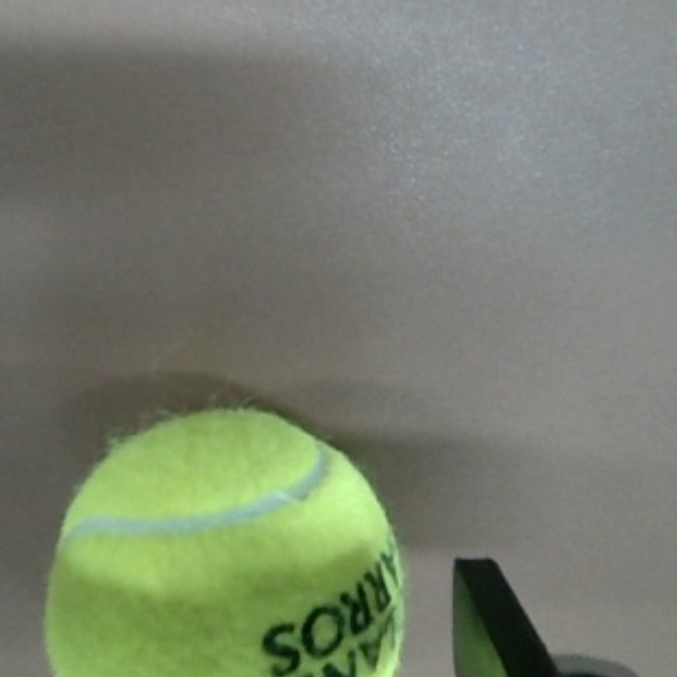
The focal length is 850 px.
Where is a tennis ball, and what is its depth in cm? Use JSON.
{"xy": [227, 582], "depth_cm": 13.5}
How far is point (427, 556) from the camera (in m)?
0.194
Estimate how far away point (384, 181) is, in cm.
17.7
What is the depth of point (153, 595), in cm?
13.7
